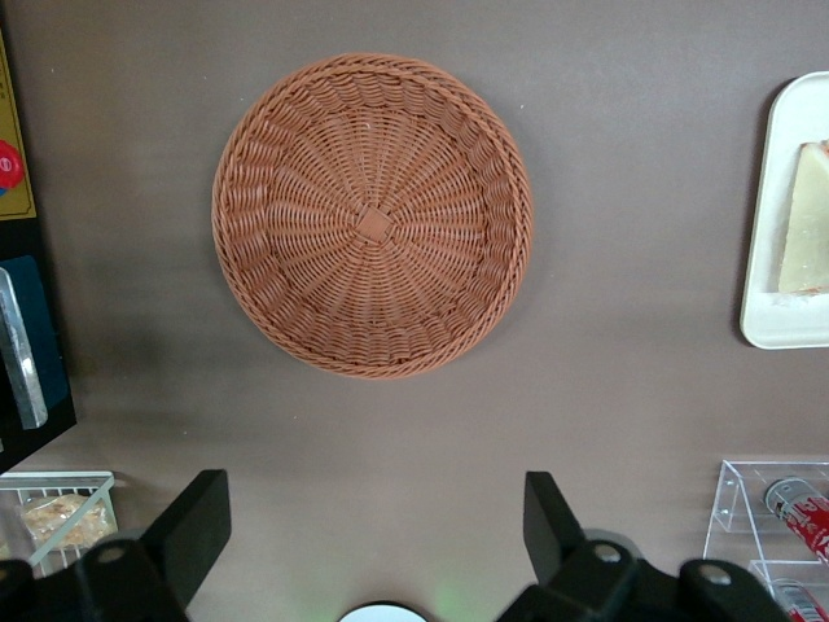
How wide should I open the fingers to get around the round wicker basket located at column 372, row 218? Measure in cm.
about 29.0 centimetres

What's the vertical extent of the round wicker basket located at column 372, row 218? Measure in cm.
about 5.9 centimetres

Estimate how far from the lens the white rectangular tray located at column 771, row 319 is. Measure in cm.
about 52.0 centimetres

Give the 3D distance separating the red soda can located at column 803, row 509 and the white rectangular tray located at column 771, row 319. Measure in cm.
about 21.3 centimetres

